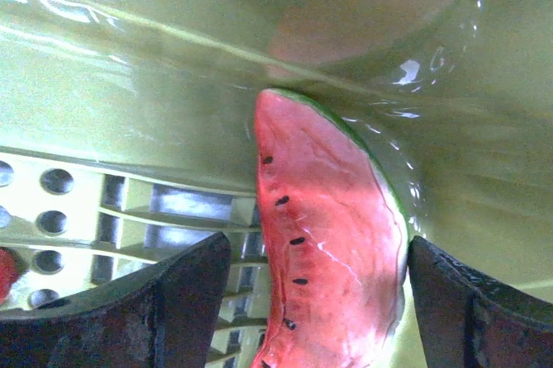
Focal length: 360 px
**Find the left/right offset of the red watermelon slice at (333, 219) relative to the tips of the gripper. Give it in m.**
0.007 metres right

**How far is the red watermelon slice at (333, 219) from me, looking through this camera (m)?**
Approx. 0.130 metres

